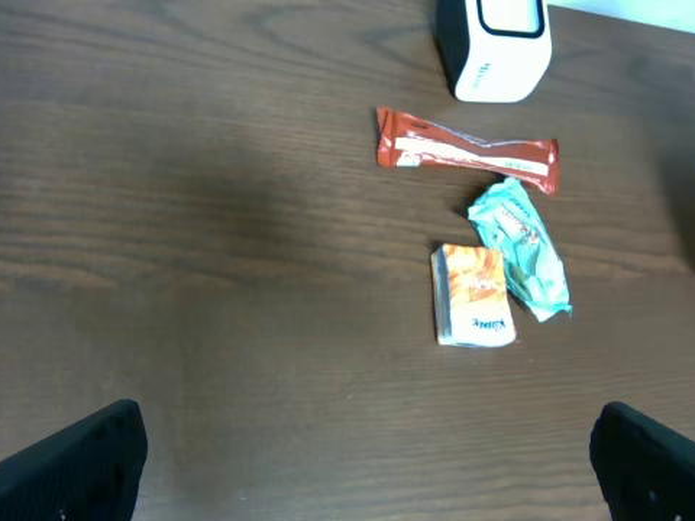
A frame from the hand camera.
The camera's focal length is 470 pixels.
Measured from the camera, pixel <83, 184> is 33 centimetres away.
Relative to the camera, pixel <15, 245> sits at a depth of 30 centimetres.
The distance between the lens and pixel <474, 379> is 35 centimetres.
